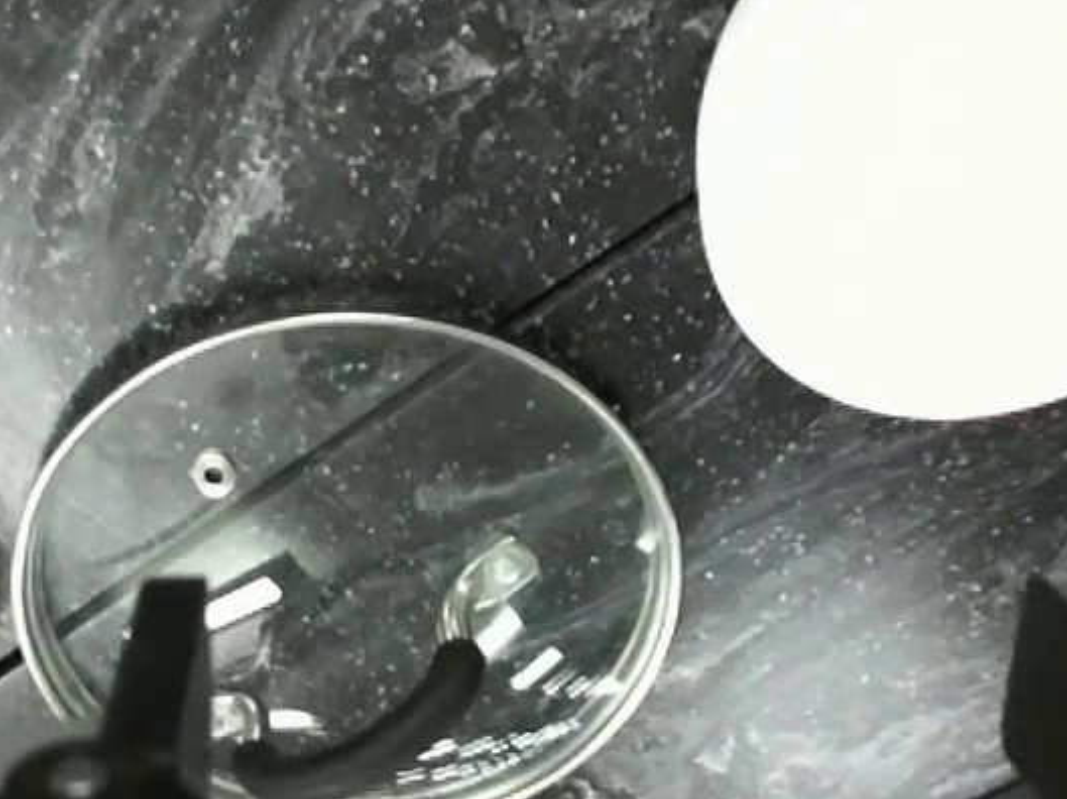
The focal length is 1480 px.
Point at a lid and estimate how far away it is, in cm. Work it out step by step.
Position in the image: (347, 465)
Edge pixels: (91, 412), (618, 725)
Apparent size = √((618 - 91)² + (725 - 412)²) = 613 px
Real size ≈ 16.7 cm
Distance = focal length × real size / apparent size = 1480 × 16.7 / 613 = 40.3 cm
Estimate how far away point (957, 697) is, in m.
0.418
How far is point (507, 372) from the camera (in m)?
0.353
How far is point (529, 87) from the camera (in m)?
0.317
